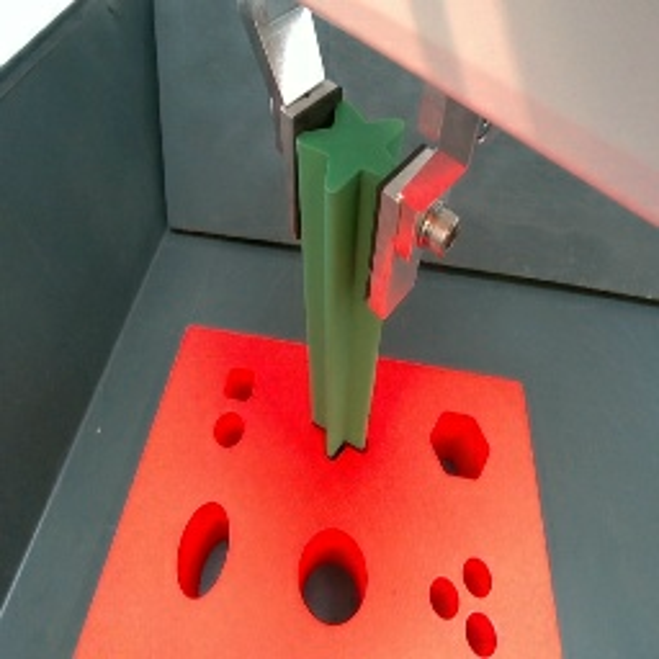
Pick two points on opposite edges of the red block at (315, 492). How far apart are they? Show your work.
Actual span ≈ 22.8 cm
Edges: (132, 492), (536, 492)
Apparent span = 536 − 132 = 404 px
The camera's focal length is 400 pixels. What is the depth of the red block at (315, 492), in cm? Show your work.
Depth = focal length × actual span / apparent span = 400 × 22.8 / 404 = 22.6 cm
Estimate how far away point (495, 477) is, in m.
0.232
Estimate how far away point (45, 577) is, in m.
0.249
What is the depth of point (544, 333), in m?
0.345
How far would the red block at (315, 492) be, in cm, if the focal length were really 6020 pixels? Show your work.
Depth = focal length × actual span / apparent span = 6020 × 22.8 / 404 = 339.7 cm
